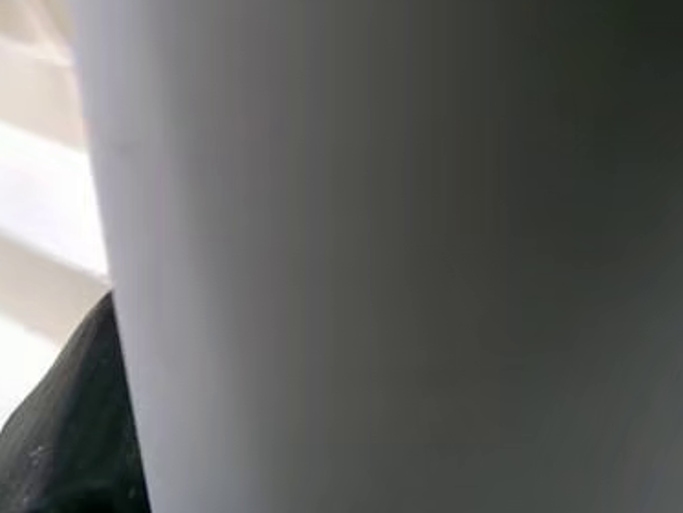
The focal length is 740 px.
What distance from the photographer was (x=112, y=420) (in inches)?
2.46

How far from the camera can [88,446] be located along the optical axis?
61 mm

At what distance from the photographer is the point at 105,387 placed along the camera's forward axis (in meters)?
0.065

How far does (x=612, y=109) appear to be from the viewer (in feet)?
0.154

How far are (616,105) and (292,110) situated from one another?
0.020 m

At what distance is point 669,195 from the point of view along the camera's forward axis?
5.1 cm

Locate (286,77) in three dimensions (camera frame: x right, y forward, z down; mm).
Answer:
(-4, 48, -12)

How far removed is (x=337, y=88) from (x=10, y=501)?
0.041 m

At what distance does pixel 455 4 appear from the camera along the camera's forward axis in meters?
0.044

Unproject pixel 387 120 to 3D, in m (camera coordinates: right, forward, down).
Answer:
(0.003, 0.047, -0.009)

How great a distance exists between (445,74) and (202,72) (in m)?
0.016

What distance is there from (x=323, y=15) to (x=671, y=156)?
0.024 meters

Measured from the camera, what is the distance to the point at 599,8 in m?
0.044

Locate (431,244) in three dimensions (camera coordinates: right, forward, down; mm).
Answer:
(6, 52, -1)

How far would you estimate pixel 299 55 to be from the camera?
0.047m

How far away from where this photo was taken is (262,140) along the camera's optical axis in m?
0.050

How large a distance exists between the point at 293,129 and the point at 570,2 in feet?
0.061
